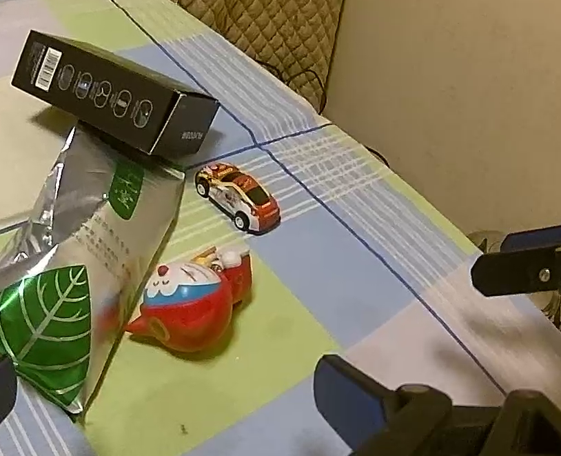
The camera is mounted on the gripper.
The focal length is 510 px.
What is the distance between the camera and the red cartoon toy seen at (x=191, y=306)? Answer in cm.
~23.4 cm
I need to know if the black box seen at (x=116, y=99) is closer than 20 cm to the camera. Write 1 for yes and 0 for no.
0
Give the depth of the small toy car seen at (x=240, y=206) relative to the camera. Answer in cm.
~33.1 cm
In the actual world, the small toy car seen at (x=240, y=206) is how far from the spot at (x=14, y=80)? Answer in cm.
~18.3 cm
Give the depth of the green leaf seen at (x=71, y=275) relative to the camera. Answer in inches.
~9.0 in
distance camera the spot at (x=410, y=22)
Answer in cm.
~85.5 cm
